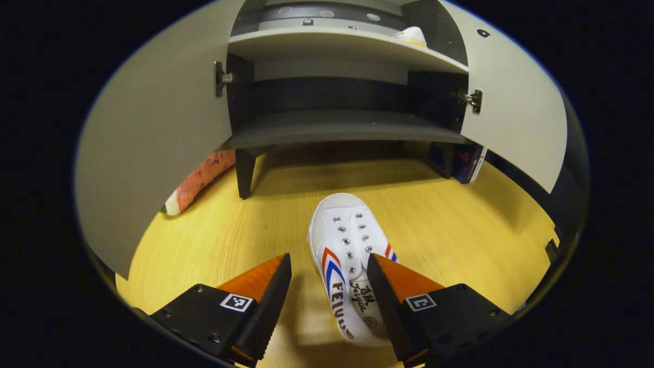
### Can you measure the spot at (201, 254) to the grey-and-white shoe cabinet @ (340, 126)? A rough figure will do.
31 centimetres

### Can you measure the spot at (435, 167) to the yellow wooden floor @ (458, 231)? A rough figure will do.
24 centimetres

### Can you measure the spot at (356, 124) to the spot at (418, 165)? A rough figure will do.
23 centimetres

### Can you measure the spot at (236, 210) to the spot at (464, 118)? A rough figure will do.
49 centimetres

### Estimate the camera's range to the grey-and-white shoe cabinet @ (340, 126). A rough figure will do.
26 centimetres

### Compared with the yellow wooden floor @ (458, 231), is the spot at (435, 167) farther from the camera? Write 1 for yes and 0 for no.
1

